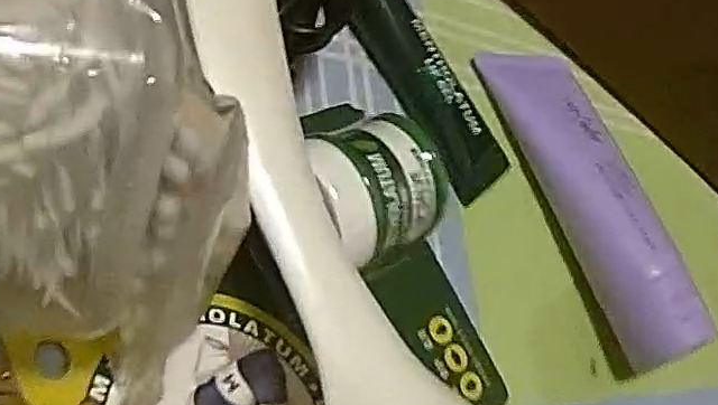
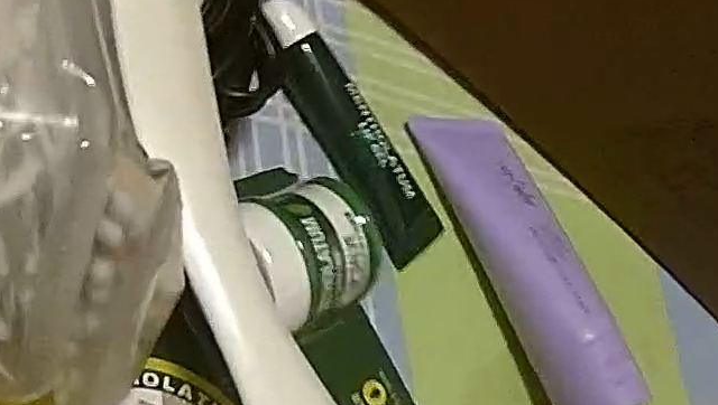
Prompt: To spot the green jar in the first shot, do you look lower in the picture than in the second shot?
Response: no

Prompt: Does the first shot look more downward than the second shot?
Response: yes

